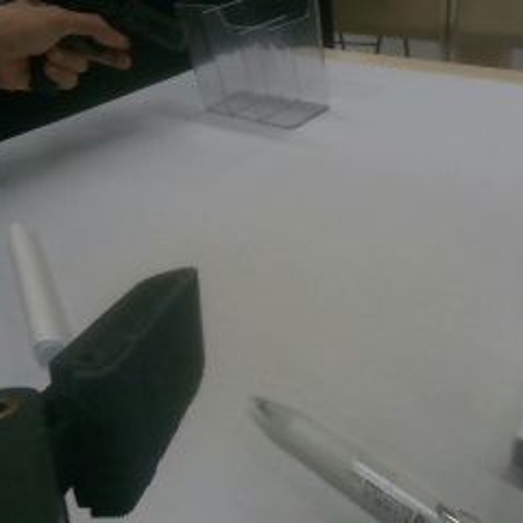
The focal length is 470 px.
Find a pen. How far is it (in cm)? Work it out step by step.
Location: (351, 467)
Edge pixels: (345, 493), (366, 458)
Apparent size = sqrt((366 - 345)**2 + (493 - 458)**2) = 41 px
True size ~ 1.5 cm
Depth = focal length * true size / apparent size = 470 * 1.5 / 41 = 17.2 cm
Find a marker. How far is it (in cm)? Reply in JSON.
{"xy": [35, 288], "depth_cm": 27.3}
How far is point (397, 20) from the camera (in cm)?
184.6
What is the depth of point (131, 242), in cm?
31.3
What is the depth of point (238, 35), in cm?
41.3
